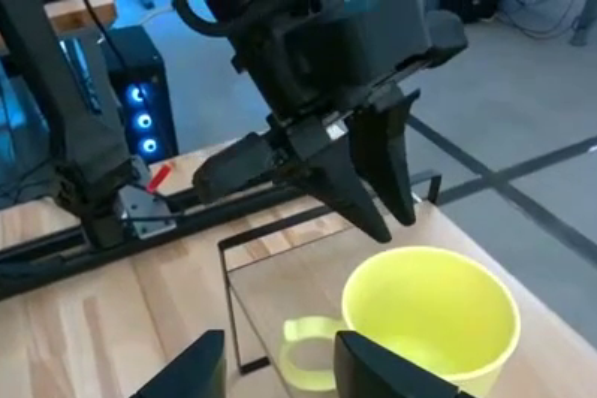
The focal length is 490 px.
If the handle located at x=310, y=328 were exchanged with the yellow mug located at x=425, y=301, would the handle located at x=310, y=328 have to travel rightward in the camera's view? Yes
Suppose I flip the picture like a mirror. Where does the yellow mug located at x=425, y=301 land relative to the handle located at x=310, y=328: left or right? Left
